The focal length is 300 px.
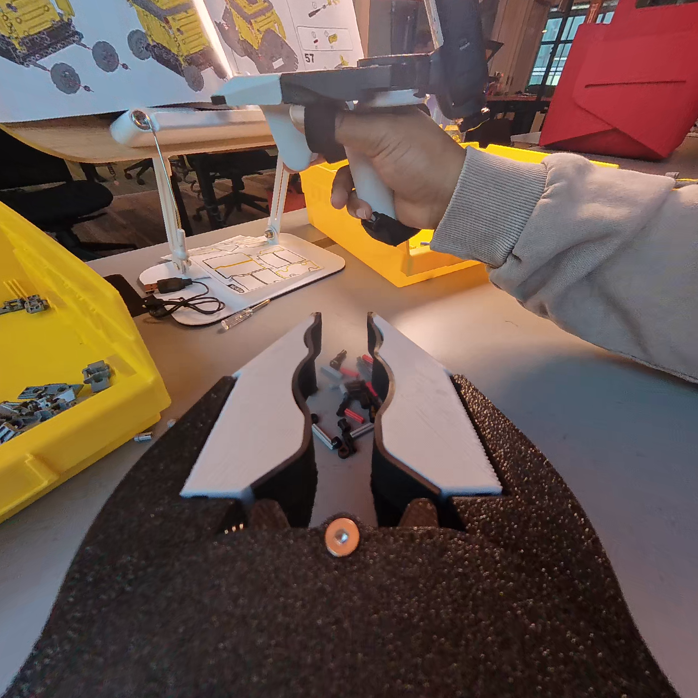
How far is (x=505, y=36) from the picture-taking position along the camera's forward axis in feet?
13.878

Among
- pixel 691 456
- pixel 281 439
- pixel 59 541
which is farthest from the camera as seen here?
pixel 691 456

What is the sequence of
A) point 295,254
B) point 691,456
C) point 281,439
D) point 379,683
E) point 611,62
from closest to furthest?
1. point 379,683
2. point 281,439
3. point 691,456
4. point 295,254
5. point 611,62

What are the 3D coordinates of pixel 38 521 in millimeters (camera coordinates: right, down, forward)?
(-172, 96, 166)

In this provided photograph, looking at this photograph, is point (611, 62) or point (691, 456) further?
point (611, 62)

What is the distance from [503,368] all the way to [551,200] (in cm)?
13.5

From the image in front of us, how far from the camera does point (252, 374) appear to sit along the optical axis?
96 mm

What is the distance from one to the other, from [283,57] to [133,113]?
0.175m

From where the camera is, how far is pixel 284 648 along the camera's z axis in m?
0.040

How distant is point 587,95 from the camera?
74.8 cm

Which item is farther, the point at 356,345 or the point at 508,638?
the point at 356,345

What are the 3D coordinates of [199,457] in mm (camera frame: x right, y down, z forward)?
(-35, 25, 70)

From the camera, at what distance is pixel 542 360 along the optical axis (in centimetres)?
27.5

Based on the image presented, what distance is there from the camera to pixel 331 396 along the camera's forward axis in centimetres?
23.8

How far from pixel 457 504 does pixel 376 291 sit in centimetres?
31.8

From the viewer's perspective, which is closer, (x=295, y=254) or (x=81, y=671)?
(x=81, y=671)

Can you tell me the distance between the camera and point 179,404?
0.229 meters

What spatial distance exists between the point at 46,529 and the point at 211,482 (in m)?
0.181

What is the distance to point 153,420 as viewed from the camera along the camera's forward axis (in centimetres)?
20.7

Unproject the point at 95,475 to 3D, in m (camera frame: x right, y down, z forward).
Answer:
(-0.158, 0.078, 0.186)

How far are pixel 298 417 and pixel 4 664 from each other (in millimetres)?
178

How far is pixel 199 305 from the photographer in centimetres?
32.0

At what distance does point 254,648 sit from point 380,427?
48 mm
